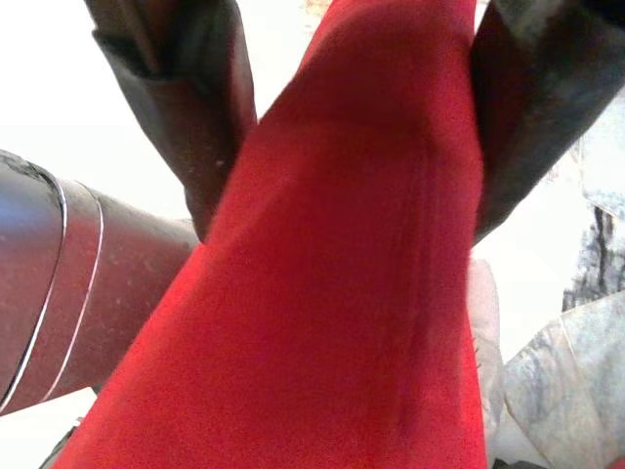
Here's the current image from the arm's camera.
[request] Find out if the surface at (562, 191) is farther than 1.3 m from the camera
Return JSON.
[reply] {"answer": false}
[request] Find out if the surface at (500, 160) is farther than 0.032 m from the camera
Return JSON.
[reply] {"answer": true}
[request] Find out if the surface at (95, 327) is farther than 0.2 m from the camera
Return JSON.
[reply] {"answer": false}
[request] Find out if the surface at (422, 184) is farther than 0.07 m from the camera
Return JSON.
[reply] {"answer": false}
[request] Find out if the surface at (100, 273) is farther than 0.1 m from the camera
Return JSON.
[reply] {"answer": true}
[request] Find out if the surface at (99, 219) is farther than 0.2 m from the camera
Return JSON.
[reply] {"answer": false}
